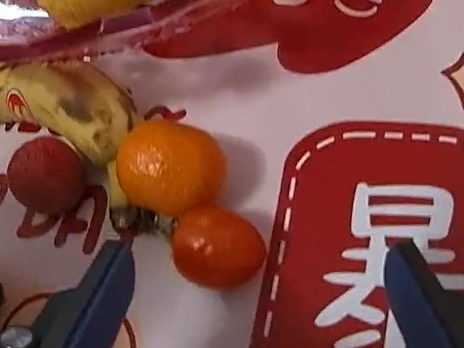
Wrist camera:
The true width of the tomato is 0.03 m.
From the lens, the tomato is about 0.14 m away.
